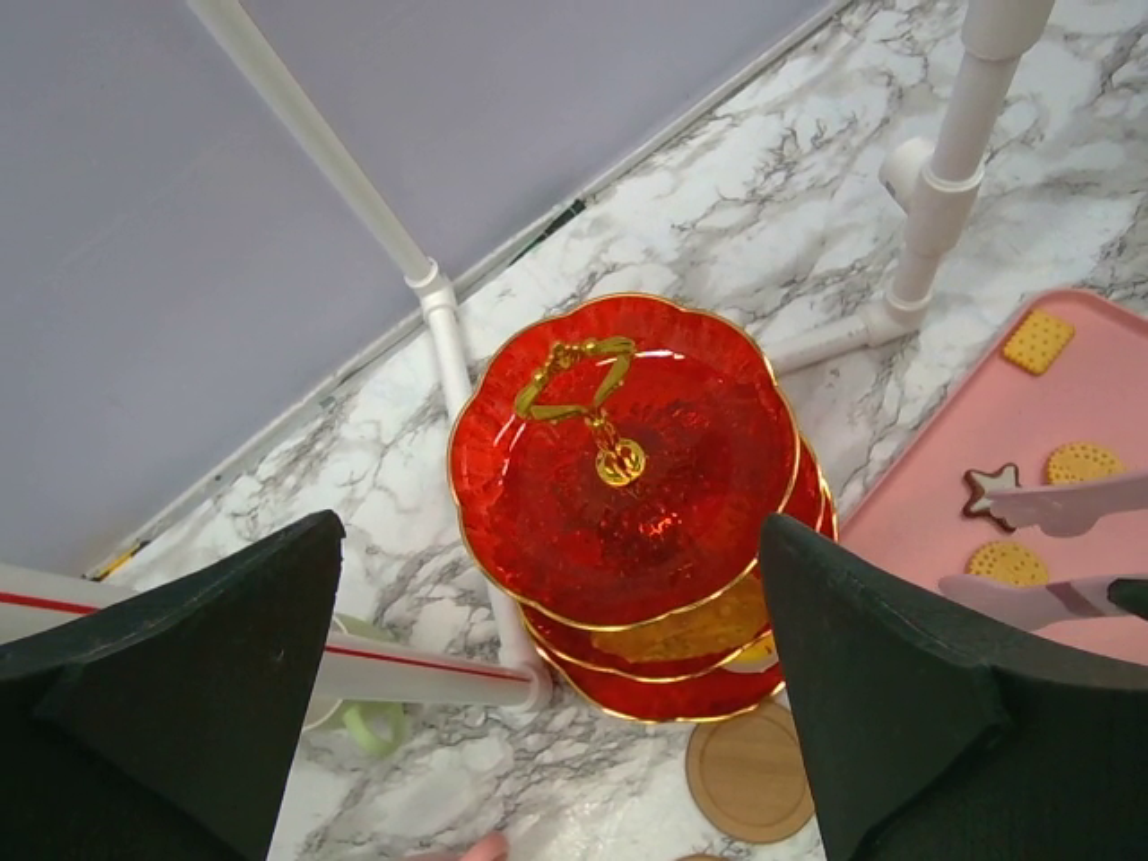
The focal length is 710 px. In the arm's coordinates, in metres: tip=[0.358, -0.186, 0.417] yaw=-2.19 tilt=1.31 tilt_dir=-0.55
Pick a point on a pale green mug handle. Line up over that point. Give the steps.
Pale green mug handle: pixel (365, 736)
Going straight down, the gripper lands at: (683, 669)
Error right in the image ≈ -0.225 m
Error up in the image ≈ -0.031 m
Image right, in the arm's axes = (cos(yaw), sin(yaw)) = (cos(-2.19), sin(-2.19)) = (-0.580, -0.814)
Image up, in the arm's axes = (-sin(yaw), cos(yaw)) = (0.814, -0.580)
Move = error right × image right + error up × image up = -0.225 × (-0.580, -0.814) + (-0.031) × (0.814, -0.580) = (0.105, 0.201) m
New position = tip + move = (0.358, -0.186) + (0.105, 0.201) = (0.463, 0.015) m
Length of the move = √(0.105² + 0.201²) = 0.227 m
Already lined up (within 0.02 m)? 0.227 ≥ 0.02, so no
